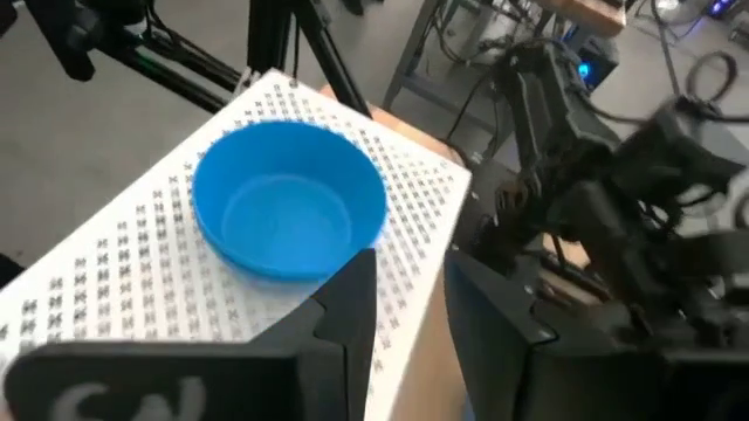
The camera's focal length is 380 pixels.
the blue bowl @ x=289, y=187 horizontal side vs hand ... left
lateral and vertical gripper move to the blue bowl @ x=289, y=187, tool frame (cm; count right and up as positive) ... (-8, -3)
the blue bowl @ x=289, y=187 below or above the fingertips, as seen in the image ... above
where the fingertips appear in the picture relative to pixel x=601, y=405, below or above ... above
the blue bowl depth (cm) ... 29
